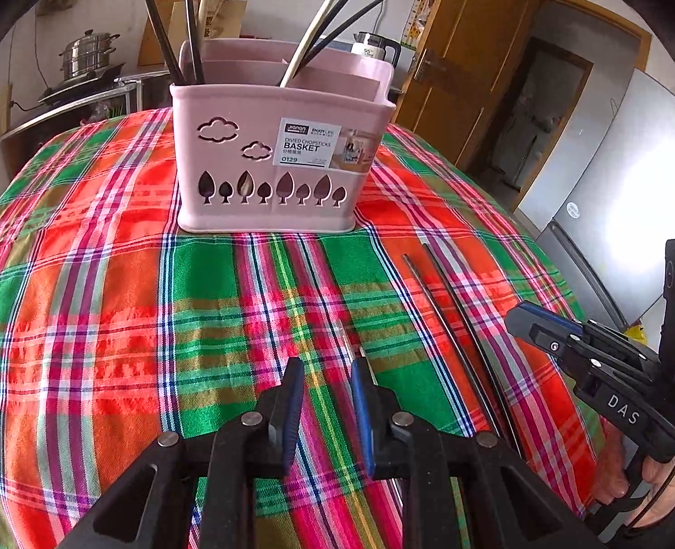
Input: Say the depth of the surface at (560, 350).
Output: The camera is separated from the surface at (560, 350) by 11.5cm.
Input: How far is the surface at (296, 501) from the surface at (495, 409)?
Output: Measured in 3D, the distance from the surface at (296, 501) to the surface at (495, 409) is 13.9cm.
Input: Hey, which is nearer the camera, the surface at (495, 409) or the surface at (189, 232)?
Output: Comparing the surface at (495, 409) with the surface at (189, 232), the nearer to the camera is the surface at (495, 409).
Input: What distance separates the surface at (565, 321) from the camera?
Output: Relative to the camera, the surface at (565, 321) sits at a depth of 13.0cm.
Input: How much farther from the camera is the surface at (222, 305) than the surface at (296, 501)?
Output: Compared with the surface at (296, 501), the surface at (222, 305) is farther from the lens by 5.9cm.
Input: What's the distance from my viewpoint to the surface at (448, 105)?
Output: The distance between the lens and the surface at (448, 105) is 122.2cm.
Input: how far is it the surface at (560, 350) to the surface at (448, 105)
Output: Between the surface at (560, 350) and the surface at (448, 105), the distance is 154.8cm.
